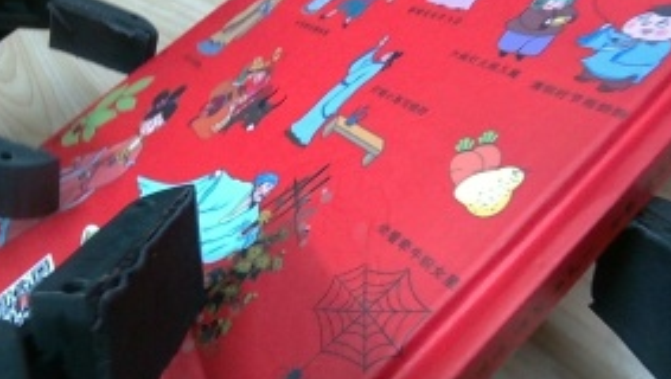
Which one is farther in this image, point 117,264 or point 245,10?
point 245,10

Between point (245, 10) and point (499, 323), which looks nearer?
point (499, 323)

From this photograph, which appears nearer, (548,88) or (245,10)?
(548,88)

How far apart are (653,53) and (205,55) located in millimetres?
139

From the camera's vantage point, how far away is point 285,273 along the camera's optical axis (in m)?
0.088

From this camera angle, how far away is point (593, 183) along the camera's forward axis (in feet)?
0.235

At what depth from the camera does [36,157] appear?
0.138 m

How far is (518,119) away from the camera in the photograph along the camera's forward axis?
3.30 inches

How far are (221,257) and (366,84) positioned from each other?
1.91 inches

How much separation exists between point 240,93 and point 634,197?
0.105 meters

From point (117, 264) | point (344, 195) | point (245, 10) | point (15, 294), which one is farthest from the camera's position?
point (245, 10)

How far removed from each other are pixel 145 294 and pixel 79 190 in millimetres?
101

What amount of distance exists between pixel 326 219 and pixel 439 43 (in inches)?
1.85

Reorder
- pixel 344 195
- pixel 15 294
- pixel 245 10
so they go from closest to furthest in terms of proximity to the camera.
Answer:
pixel 344 195
pixel 15 294
pixel 245 10

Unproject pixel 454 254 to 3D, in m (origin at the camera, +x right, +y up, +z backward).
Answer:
(0.017, -0.009, -0.074)

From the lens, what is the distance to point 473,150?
8.5cm

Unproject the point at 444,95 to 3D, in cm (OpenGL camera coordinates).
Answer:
(2.1, 1.8, -9.6)

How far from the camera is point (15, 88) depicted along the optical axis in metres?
0.298

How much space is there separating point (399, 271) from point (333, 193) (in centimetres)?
2.3

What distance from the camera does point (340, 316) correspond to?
0.253 ft

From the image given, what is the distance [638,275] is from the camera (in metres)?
0.075

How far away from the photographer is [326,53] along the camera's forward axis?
137 mm

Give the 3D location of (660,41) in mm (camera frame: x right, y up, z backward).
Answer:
(52, 24, -79)
